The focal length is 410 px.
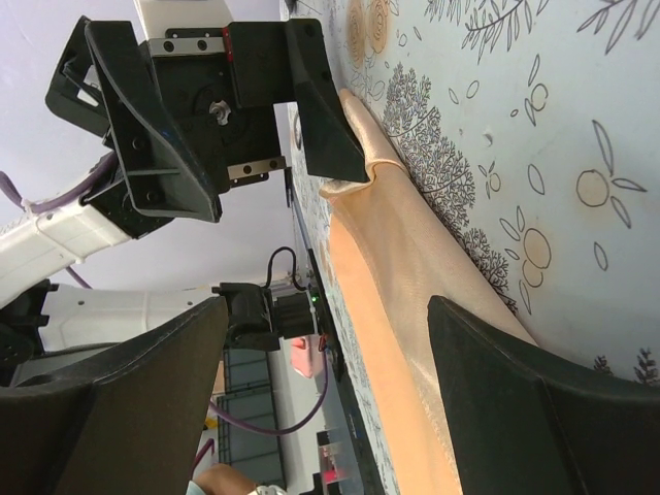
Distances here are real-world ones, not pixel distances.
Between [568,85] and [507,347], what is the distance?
0.06m

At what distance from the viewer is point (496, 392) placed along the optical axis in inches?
3.44

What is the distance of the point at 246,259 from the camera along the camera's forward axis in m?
0.90

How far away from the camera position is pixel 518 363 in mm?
83

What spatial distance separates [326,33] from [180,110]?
0.407ft

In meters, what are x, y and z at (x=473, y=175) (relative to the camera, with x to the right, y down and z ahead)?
(0.046, -0.025, 0.130)

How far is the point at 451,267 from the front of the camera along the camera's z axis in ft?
0.46

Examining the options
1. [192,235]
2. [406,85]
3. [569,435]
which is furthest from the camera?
[192,235]

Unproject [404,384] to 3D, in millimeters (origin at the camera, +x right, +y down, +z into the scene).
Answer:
(41, 73, 223)

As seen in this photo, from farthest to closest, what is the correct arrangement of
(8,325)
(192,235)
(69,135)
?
(192,235) → (69,135) → (8,325)

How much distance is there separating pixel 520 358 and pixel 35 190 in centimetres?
80.4

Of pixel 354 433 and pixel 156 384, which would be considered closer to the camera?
pixel 156 384

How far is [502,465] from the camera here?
0.08 m

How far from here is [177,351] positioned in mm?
101

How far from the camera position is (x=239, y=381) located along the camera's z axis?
265.1 centimetres

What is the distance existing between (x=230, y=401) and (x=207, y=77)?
2586 millimetres

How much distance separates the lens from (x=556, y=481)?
0.222ft

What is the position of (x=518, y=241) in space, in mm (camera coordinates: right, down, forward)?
(53, -3, 113)

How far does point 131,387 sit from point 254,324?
44.4 centimetres

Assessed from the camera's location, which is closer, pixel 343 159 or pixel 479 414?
pixel 479 414

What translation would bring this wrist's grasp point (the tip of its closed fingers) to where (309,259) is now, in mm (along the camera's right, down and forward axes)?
(-30, -8, 470)

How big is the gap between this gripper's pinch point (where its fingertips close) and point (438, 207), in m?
0.06

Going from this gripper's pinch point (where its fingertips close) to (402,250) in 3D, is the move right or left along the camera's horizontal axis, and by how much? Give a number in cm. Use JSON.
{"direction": "right", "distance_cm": 3.4}

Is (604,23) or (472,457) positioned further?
(472,457)

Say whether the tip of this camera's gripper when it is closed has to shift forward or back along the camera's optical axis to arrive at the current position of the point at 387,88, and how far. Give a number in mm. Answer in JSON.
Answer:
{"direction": "forward", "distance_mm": 45}

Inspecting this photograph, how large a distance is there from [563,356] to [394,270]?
0.322ft

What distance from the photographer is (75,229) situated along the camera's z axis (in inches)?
14.00
